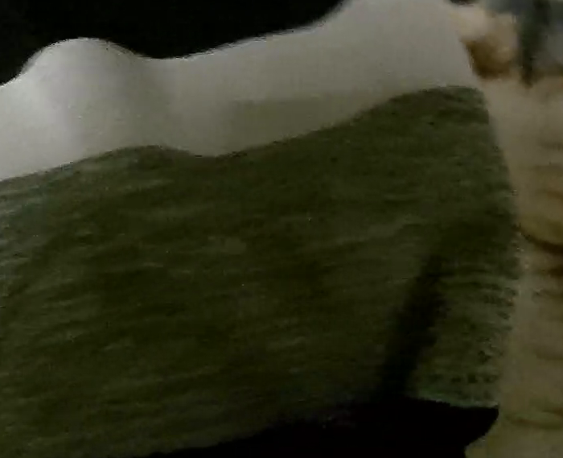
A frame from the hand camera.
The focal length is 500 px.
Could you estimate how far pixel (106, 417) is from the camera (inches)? Roughly 4.2in.
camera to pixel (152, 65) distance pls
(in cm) Roughly 13.1cm from the viewpoint.
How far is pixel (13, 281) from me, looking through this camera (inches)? Its depth is about 4.5in.
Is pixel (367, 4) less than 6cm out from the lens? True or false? false
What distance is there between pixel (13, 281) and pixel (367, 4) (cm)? Estimated: 12.3cm.
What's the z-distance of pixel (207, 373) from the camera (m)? Somewhere near 0.108m.
